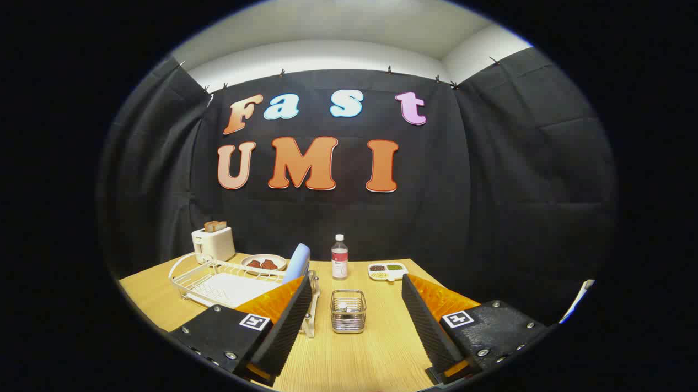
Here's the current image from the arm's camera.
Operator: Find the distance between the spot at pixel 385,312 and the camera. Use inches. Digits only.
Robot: 13.9
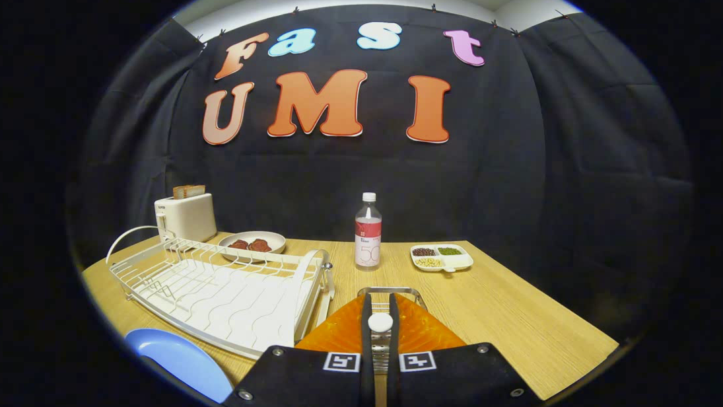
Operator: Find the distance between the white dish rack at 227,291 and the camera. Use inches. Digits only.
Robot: 11.9
